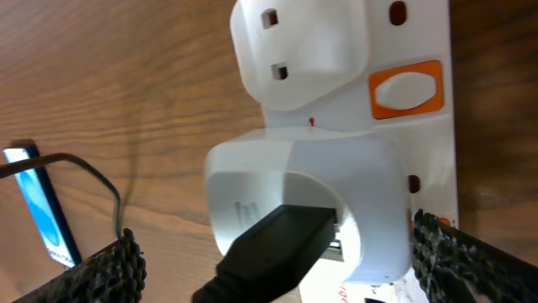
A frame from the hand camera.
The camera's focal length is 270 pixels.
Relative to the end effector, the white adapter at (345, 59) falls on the right.
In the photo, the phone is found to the left of the gripper.
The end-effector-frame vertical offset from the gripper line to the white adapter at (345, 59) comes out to 6.1 cm up.
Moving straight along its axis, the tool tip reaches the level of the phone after 19.2 cm.
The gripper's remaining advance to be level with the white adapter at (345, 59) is 1.8 cm.
